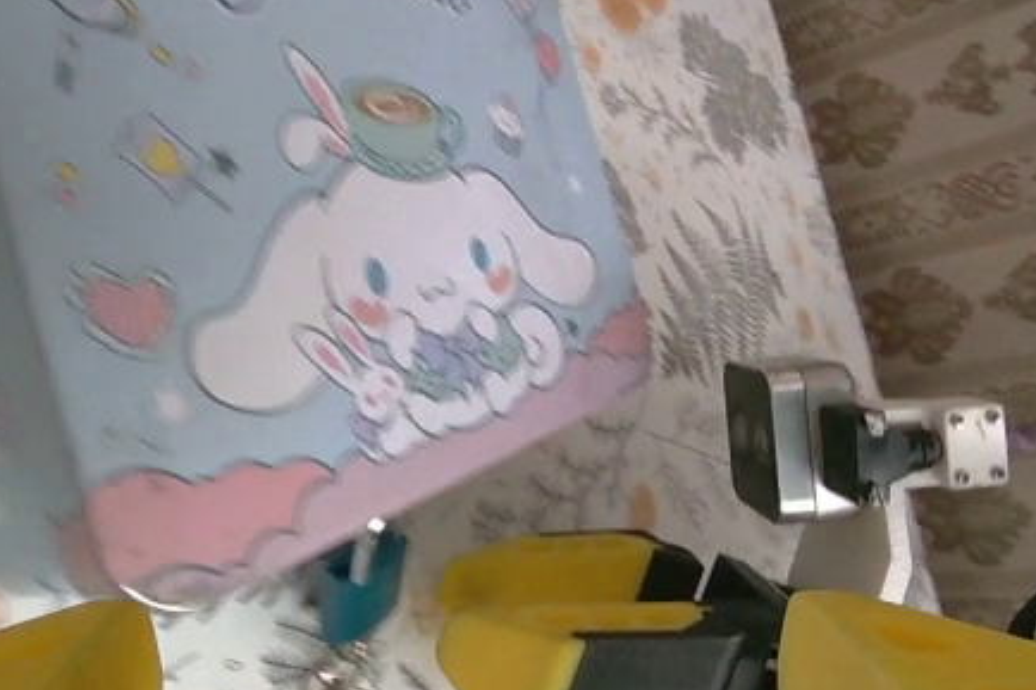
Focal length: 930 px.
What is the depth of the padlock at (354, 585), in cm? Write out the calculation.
Physical size ~ 2.1 cm
Edge pixels: (319, 579), (396, 594)
Apparent size = sqrt((396 - 319)**2 + (594 - 579)**2) = 78 px
Distance = focal length * physical size / apparent size = 930 * 2.1 / 78 = 25.0 cm
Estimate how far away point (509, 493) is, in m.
0.322
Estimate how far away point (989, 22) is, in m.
0.590
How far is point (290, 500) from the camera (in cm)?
16.5
